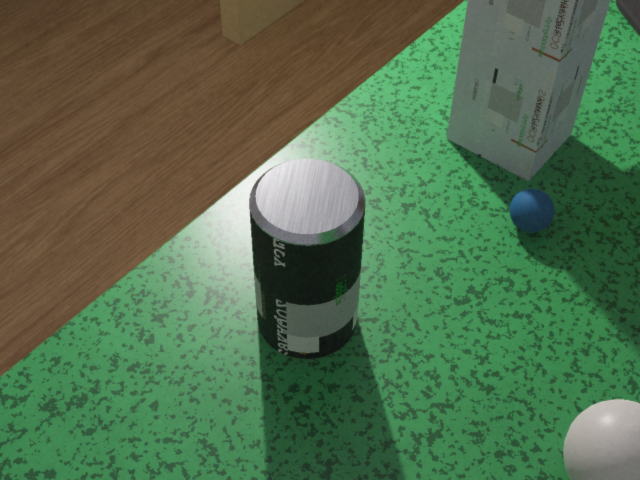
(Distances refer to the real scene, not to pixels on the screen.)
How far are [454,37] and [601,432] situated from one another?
421 millimetres

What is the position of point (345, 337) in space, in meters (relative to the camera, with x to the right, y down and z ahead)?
(0.016, 0.062, 0.595)

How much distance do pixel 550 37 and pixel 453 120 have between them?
0.404ft

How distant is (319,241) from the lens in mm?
508

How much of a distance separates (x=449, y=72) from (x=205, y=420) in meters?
0.38

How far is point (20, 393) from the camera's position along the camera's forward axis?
0.58 m

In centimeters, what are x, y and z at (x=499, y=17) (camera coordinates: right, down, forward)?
(12.0, -14.9, 62.6)

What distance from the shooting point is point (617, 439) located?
49.8cm

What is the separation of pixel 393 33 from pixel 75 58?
722 mm

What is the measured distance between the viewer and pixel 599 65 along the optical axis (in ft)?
2.60

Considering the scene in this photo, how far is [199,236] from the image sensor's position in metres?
0.67

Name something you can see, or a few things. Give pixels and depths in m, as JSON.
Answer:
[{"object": "ball", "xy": [532, 210], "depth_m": 0.648}]

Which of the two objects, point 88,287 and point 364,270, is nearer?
point 364,270

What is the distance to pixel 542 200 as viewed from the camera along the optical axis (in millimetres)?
650

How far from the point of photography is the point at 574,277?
25.39 inches

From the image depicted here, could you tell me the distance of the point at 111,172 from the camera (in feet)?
6.10

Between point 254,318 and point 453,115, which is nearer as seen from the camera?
point 254,318
